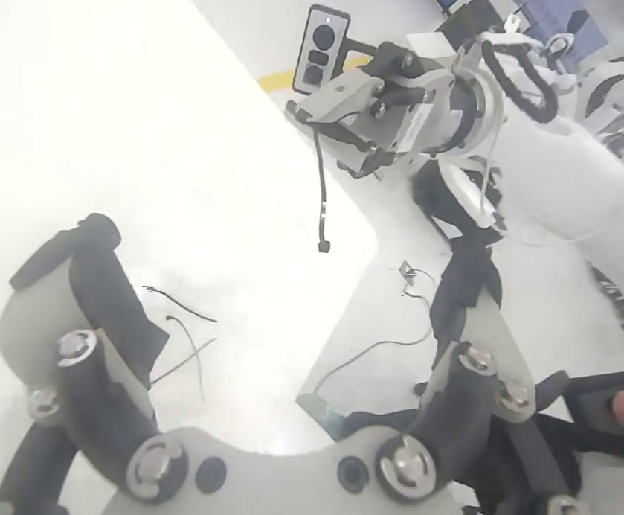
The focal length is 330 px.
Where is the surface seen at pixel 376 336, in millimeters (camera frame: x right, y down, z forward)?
(289, 355, 1575)

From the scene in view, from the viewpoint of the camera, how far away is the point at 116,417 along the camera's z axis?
0.066m

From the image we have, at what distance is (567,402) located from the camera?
43.99 inches

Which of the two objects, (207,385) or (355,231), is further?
(355,231)

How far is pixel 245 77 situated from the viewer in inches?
21.99

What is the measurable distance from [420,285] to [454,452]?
2025 millimetres

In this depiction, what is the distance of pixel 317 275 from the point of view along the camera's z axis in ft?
1.632

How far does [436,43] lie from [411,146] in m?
2.252

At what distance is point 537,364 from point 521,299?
52.1cm

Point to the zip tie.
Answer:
[322, 199]

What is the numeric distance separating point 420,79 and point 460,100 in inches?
2.37

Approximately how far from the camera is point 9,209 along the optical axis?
27.0cm

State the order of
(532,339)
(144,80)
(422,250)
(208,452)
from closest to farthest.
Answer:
(208,452), (144,80), (422,250), (532,339)

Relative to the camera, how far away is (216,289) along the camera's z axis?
378 mm

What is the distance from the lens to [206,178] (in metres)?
0.426

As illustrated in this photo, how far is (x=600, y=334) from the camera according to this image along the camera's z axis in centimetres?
373.9

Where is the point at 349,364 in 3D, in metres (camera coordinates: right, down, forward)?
(0.144, 0.428, 1.398)

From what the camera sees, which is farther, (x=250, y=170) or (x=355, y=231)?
(x=355, y=231)
